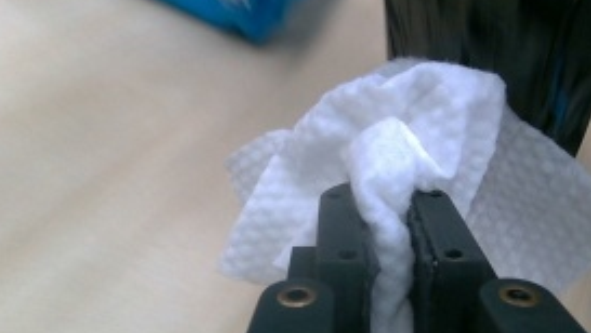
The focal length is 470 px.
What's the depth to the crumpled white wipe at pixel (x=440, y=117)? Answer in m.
about 0.100 m
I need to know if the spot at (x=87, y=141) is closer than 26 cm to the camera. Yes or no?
yes
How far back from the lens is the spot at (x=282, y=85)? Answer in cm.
about 23.5 cm
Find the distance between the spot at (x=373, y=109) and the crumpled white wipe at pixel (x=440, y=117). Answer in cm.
about 1.7 cm
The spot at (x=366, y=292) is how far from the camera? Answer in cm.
about 7.9 cm
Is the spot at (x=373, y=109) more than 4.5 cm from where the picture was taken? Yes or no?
yes
